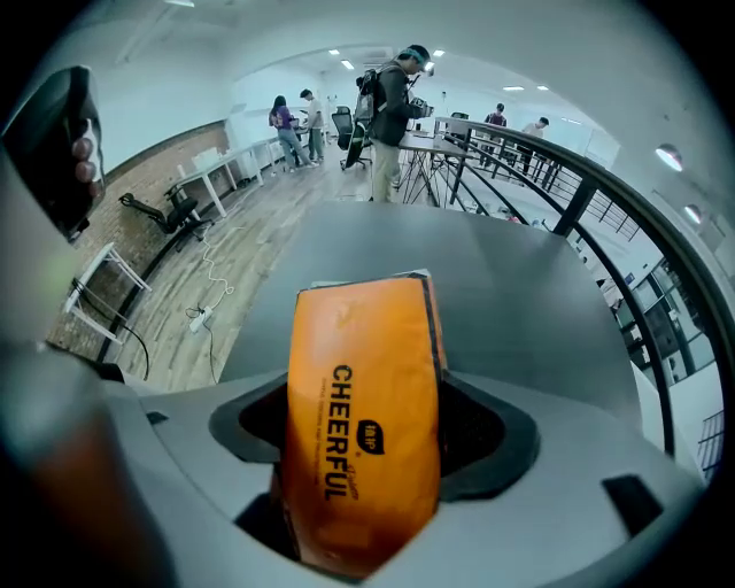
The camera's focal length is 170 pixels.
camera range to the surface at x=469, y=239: 36 centimetres
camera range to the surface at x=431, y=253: 33 centimetres
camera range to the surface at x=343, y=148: 283 centimetres
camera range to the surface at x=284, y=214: 204 centimetres
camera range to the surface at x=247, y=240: 172 centimetres
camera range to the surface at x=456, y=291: 27 centimetres
